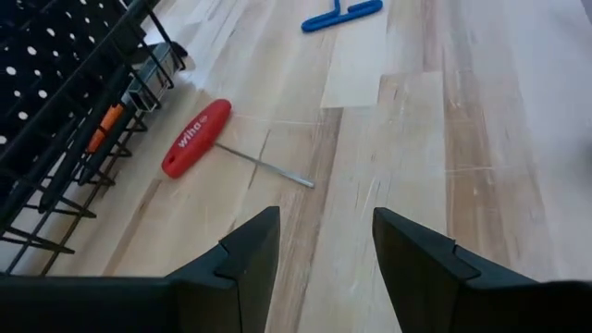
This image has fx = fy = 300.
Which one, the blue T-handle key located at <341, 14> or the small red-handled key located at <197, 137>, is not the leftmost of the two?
The blue T-handle key
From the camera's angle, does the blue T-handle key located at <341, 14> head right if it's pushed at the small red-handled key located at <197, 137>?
No
